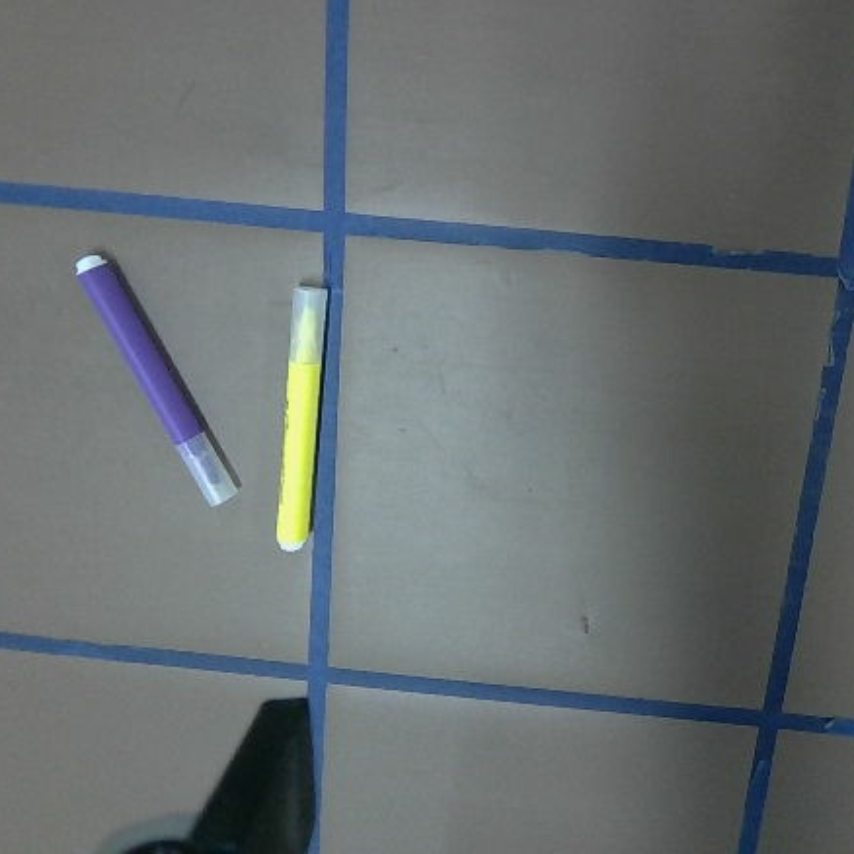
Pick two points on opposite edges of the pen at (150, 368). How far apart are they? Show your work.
True span: about 13.4 cm
Opposite edges: (87, 256), (226, 500)
Span in pixels = sqrt((226 - 87)^2 + (500 - 256)^2) = 281 px
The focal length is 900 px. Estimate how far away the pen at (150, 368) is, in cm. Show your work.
Depth = focal length * true span / span in pixels = 900 * 13.4 / 281 = 42.9 cm
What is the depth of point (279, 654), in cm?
48.3
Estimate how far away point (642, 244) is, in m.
0.420
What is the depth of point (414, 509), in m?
0.458
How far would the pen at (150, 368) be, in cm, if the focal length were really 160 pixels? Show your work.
Depth = focal length * true span / span in pixels = 160 * 13.4 / 281 = 7.6 cm
